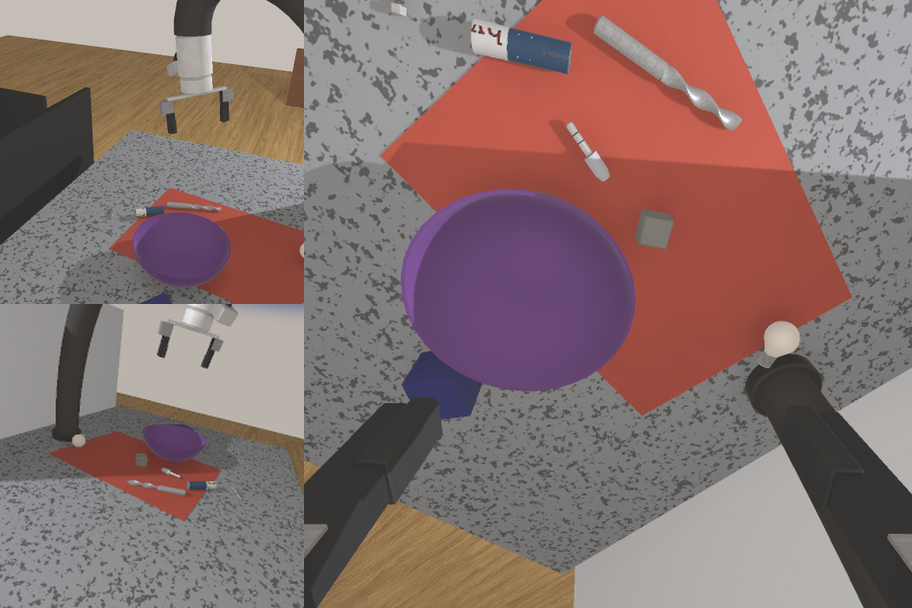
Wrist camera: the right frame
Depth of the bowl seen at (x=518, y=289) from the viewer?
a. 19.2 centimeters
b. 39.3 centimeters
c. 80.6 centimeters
b. 39.3 centimeters
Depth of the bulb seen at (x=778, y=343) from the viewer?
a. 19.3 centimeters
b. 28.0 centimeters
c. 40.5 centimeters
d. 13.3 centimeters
c. 40.5 centimeters
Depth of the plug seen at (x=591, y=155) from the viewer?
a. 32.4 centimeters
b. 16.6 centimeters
a. 32.4 centimeters
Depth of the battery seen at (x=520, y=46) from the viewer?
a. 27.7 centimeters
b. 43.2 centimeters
a. 27.7 centimeters
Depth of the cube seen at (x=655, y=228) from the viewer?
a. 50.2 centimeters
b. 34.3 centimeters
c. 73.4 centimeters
b. 34.3 centimeters
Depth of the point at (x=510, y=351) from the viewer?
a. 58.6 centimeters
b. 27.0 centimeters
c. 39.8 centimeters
c. 39.8 centimeters
